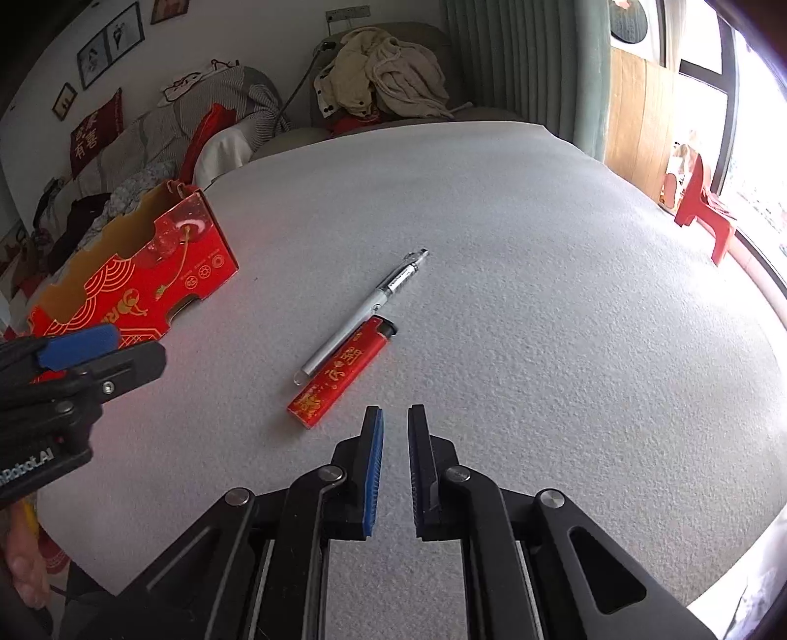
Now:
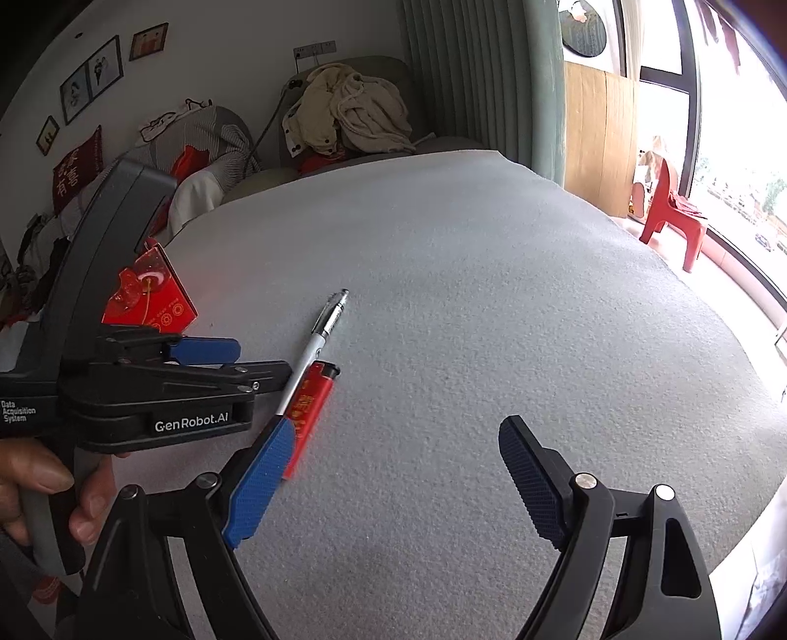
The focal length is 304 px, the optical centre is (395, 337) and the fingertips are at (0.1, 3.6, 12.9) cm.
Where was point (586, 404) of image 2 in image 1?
[651, 385]
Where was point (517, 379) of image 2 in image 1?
[592, 355]
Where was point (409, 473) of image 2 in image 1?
[496, 445]
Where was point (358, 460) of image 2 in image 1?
[441, 428]
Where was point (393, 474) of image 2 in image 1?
[480, 445]
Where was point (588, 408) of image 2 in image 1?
[653, 389]
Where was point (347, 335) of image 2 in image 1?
[417, 295]
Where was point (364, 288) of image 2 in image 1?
[431, 246]
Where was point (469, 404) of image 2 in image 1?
[550, 376]
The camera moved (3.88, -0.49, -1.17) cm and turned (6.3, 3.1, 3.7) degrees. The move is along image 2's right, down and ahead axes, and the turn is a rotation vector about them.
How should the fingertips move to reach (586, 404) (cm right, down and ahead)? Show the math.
Same point in image 1: (651, 385)
Lens distortion: too large to triangulate
Estimated depth ≈ 15.2 cm
Right of the camera ≈ 11.4 cm
Down from the camera ≈ 4.0 cm
From the fingertips = (right, down, depth) - fingertips = (11.4, 4.0, 15.2) - (0.1, 3.6, 12.9) = (11.3, 0.4, 2.3) cm
Between the fingers? no
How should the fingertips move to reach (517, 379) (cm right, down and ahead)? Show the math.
Same point in image 1: (592, 355)
Lens distortion: too large to triangulate
Estimated depth ≈ 17.4 cm
Right of the camera ≈ 7.4 cm
Down from the camera ≈ 2.6 cm
From the fingertips = (right, down, depth) - fingertips = (7.4, 2.6, 17.4) - (0.1, 3.6, 12.9) = (7.3, -1.0, 4.5) cm
Between the fingers? no
